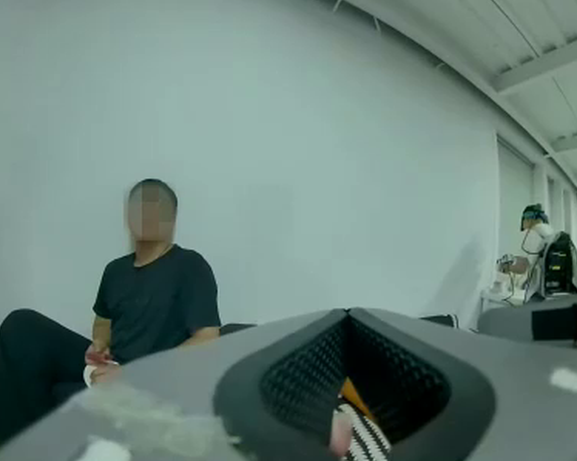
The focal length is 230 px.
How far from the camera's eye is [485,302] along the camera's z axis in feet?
4.978

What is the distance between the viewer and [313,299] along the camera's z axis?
1.171 meters

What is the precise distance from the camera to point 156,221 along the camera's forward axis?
829 mm

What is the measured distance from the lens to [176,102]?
3.265ft

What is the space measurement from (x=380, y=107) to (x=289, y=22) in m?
0.797

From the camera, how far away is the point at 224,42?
1.030m

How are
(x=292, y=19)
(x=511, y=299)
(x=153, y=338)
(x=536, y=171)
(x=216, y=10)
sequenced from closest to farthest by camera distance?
1. (x=153, y=338)
2. (x=216, y=10)
3. (x=292, y=19)
4. (x=511, y=299)
5. (x=536, y=171)

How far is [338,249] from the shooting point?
47.41 inches

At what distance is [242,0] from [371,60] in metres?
0.922

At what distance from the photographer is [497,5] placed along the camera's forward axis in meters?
0.757

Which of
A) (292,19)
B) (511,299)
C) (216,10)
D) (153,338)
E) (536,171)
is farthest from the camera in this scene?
(536,171)

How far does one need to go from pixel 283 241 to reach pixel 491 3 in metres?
2.186

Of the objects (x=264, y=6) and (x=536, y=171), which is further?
(x=536, y=171)

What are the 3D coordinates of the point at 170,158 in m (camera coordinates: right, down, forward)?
(-0.539, -0.306, 1.004)

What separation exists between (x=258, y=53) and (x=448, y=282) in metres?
1.927

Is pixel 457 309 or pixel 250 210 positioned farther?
pixel 457 309

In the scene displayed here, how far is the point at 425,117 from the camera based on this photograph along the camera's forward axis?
1.373 metres

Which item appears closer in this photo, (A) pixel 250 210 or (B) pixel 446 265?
(A) pixel 250 210

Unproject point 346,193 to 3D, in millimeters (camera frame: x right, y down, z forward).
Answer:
(306, -195, 1212)

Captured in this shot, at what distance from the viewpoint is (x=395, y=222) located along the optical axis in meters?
1.298

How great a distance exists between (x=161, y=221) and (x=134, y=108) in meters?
0.584

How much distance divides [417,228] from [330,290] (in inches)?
27.08

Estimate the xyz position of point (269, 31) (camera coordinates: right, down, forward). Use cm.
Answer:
(-16.8, -113.2, 108.5)
